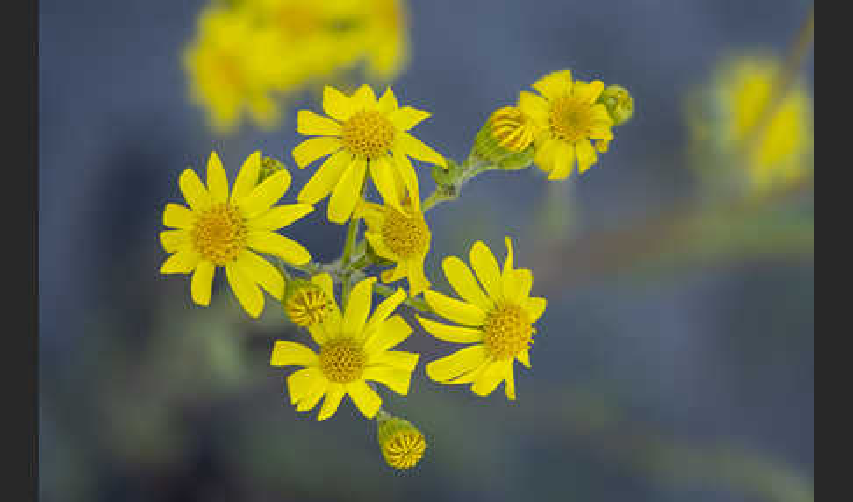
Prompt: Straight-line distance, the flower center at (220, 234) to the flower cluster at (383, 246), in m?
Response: roughly 0.023m

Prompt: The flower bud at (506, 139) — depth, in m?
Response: It's 0.135m away.

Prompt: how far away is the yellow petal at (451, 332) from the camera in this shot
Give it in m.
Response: The camera is 0.139m from the yellow petal at (451, 332).

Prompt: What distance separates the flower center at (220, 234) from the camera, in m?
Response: 0.134m, roughly.

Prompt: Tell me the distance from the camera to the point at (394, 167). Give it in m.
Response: The camera is 0.140m from the point at (394, 167).

